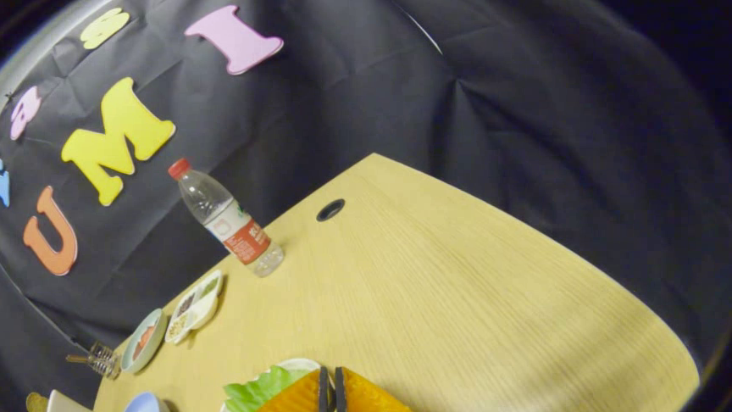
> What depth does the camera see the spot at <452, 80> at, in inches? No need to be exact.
27in, roughly.
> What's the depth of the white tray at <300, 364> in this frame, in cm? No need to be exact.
Looks like 18cm.
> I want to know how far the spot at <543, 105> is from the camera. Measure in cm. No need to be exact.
About 48cm.
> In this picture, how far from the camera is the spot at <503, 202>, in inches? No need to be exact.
I'd say 34in.
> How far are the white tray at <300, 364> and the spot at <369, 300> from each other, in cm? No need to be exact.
That's roughly 9cm.
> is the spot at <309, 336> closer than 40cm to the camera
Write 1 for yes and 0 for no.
1
